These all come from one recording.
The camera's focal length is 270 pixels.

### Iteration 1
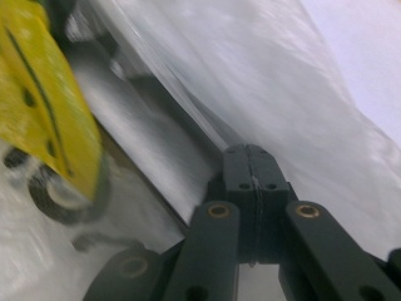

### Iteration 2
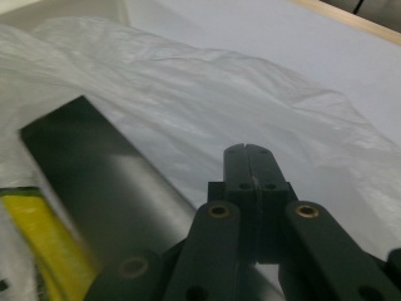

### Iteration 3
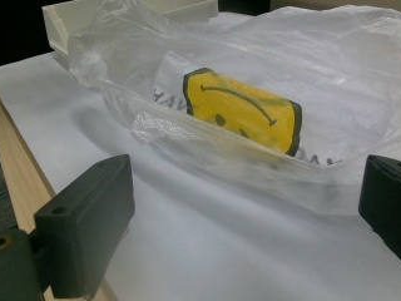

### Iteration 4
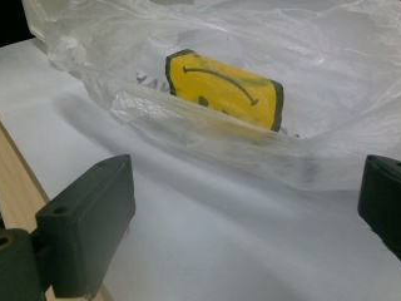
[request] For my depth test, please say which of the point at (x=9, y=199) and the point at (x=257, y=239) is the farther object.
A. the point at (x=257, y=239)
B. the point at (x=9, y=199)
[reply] B
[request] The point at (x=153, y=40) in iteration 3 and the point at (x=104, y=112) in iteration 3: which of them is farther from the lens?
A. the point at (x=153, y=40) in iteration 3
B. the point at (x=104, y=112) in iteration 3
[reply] B
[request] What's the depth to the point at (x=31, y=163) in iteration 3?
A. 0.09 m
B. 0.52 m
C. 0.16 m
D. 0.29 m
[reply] D
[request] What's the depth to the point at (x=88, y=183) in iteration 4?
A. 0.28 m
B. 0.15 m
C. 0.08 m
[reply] C
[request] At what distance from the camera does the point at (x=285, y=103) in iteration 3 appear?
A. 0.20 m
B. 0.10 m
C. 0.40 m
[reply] A
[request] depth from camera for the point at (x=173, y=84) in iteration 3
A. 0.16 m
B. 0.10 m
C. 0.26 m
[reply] C
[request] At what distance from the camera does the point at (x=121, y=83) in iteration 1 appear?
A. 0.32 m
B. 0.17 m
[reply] B
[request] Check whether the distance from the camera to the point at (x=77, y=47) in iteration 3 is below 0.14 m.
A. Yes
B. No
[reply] B
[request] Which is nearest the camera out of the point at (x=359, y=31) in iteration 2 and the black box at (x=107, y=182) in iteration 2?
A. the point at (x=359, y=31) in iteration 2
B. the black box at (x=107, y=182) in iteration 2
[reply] B
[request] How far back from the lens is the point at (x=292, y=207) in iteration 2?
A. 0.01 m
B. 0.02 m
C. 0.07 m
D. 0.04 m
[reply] C
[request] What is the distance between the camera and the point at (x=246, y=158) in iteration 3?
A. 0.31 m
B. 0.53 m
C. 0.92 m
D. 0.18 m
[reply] D
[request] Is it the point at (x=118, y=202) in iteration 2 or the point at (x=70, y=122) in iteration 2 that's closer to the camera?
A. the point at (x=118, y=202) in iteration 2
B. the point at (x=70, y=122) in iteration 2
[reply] A
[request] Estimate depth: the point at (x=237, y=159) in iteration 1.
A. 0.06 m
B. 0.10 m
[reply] B
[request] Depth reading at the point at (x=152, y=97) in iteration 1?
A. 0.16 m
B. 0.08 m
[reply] A
